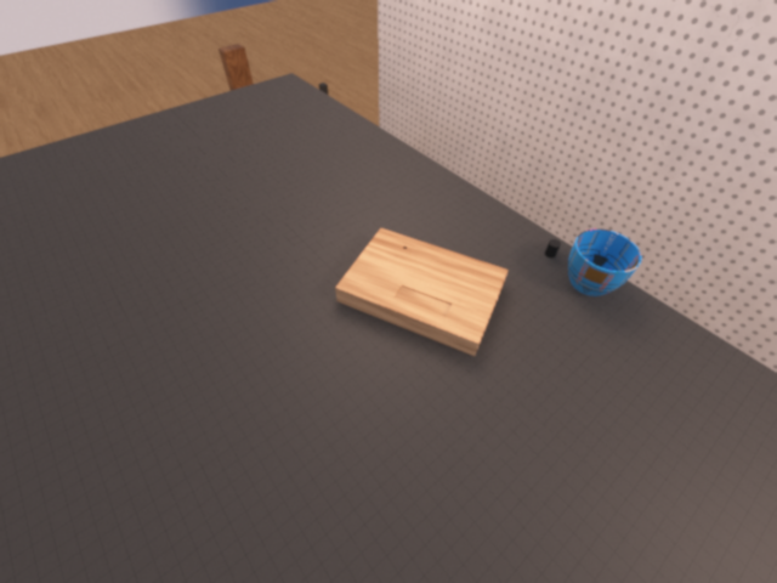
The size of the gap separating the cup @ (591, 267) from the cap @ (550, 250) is 2.2 centimetres.
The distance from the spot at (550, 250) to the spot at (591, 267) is 8.6 centimetres.
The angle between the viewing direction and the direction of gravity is 40°.
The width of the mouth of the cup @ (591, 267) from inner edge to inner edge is 7.4 centimetres.
